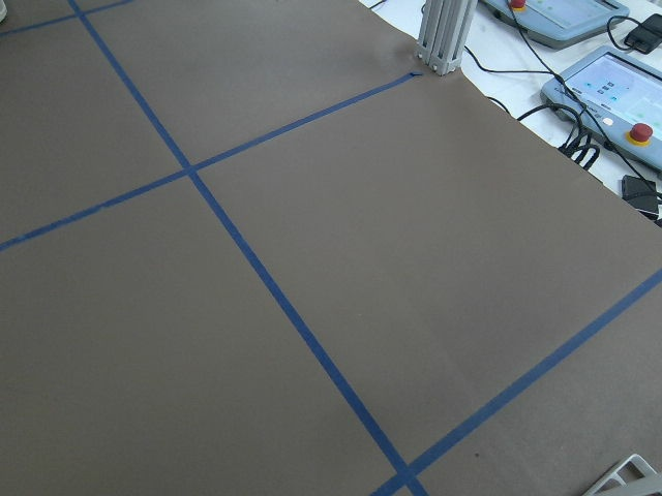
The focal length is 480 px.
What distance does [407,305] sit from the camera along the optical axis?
0.464m

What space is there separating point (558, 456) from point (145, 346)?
36.3 centimetres

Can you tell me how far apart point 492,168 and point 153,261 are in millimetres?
401

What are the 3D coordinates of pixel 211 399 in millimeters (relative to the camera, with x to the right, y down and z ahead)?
(-102, 129, 404)

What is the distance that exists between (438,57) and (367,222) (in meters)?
0.296

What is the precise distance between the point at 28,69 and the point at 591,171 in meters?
0.829

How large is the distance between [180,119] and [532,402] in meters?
0.509

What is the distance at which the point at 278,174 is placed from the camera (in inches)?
22.00

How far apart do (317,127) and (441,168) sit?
0.541 feet

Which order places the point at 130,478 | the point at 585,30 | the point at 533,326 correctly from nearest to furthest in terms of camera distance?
the point at 130,478, the point at 533,326, the point at 585,30

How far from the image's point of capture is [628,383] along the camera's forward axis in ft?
1.399

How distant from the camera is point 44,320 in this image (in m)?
0.439

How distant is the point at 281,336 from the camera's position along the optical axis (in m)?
0.440

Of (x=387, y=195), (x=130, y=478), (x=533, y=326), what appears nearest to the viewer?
(x=130, y=478)

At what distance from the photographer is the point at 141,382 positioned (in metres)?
0.410

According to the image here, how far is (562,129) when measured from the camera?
0.773 meters

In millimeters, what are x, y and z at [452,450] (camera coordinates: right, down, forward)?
(98, 166, 388)

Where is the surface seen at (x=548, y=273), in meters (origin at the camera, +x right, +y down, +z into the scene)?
(0.223, 0.028, 0.493)

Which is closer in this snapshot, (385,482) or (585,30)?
(385,482)

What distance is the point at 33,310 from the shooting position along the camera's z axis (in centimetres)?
44.4

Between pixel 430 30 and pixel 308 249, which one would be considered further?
pixel 430 30

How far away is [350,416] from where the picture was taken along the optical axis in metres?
0.400

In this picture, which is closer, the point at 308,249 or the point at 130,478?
the point at 130,478
